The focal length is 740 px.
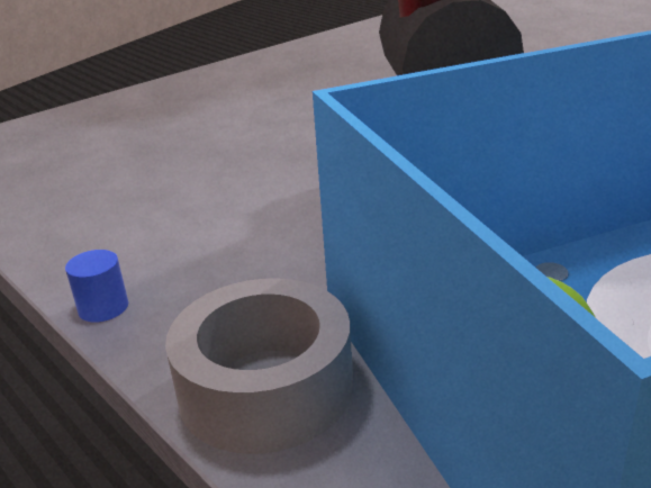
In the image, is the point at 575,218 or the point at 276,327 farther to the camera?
the point at 575,218

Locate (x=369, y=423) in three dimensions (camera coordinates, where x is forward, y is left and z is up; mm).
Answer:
(453, -27, -110)

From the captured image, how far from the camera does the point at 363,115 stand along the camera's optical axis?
0.483 m

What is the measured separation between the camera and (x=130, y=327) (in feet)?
1.818

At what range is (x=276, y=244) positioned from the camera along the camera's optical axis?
643 mm

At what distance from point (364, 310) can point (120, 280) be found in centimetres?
19.9

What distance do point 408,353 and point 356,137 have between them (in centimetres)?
12.5

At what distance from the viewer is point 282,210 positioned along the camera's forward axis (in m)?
0.695

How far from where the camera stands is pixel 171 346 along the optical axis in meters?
0.454

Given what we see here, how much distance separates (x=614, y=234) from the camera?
616mm

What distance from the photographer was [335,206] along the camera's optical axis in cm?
48.1

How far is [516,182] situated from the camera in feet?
1.828

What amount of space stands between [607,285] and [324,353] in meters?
0.221

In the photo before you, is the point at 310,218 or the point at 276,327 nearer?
the point at 276,327

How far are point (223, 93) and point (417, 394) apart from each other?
656 millimetres

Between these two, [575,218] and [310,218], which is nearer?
[575,218]

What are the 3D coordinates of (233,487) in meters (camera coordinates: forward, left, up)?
(0.419, 0.051, -0.136)

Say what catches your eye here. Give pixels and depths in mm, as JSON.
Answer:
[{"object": "coin", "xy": [553, 270], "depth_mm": 572}, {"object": "cylinder", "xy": [97, 285], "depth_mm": 547}]
